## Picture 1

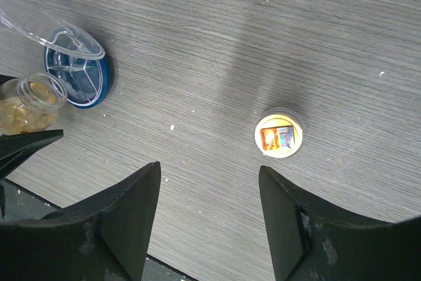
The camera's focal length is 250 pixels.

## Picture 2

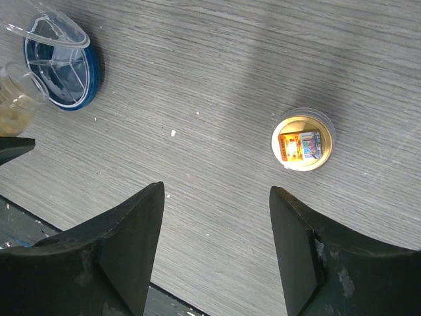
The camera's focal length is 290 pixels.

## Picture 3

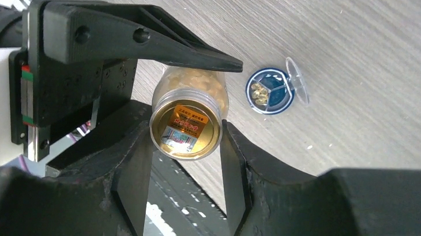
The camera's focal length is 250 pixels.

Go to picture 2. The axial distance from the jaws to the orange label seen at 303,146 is 3.5cm.
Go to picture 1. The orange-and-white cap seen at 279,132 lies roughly 7.5cm from the fingertips.
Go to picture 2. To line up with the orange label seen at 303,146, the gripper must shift right.
